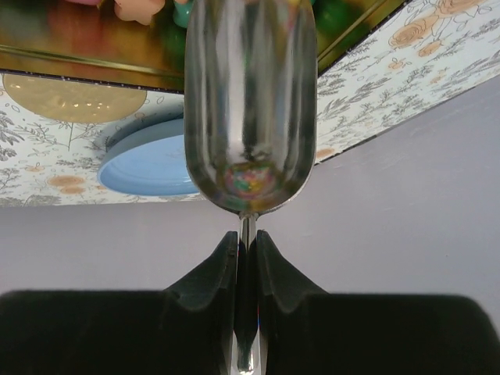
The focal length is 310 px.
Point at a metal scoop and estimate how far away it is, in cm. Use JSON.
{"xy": [251, 77], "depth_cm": 12.8}
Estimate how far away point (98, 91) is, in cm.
20.3
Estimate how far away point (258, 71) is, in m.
0.128
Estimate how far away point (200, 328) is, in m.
0.048
